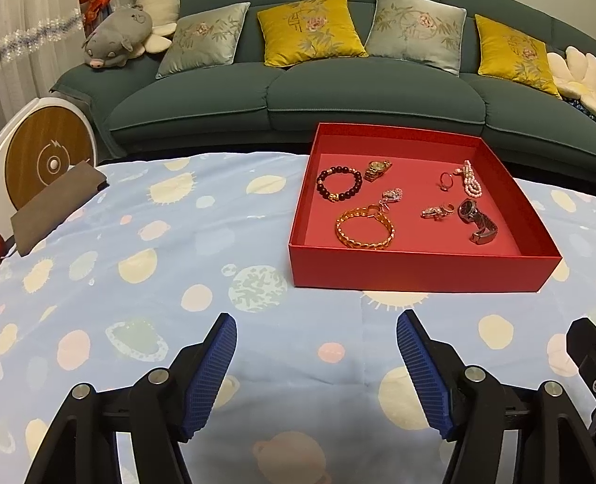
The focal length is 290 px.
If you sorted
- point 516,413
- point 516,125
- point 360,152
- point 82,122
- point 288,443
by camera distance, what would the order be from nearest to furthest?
point 516,413 → point 288,443 → point 360,152 → point 516,125 → point 82,122

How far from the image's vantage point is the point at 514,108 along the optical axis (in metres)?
0.688

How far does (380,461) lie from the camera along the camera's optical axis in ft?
0.454

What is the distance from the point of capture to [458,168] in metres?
0.352

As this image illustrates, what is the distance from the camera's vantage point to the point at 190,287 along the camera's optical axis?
0.253 m

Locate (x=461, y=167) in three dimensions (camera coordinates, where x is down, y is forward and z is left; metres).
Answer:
(-0.109, 0.365, -0.235)

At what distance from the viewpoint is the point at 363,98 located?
30.57 inches

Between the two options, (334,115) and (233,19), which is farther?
(233,19)

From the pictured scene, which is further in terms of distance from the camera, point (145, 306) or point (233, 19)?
point (233, 19)

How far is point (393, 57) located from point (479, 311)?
116.5 cm

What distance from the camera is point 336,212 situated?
12.24 inches

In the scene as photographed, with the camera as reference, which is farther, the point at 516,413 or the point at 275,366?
the point at 275,366

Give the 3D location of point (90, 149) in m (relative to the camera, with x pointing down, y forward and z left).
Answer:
(-0.385, 0.943, 0.876)

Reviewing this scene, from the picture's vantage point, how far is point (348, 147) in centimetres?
39.1

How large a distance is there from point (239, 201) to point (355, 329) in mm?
206

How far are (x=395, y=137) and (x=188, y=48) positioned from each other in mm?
1199

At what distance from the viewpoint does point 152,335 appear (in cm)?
21.8

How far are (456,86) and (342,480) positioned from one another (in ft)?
3.428

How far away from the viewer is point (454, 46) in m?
0.883

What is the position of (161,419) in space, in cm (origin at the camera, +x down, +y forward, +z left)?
(4.3, 5.6, 3.4)

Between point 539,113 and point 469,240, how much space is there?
2.889 ft

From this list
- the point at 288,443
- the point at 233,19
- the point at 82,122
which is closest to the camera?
the point at 288,443
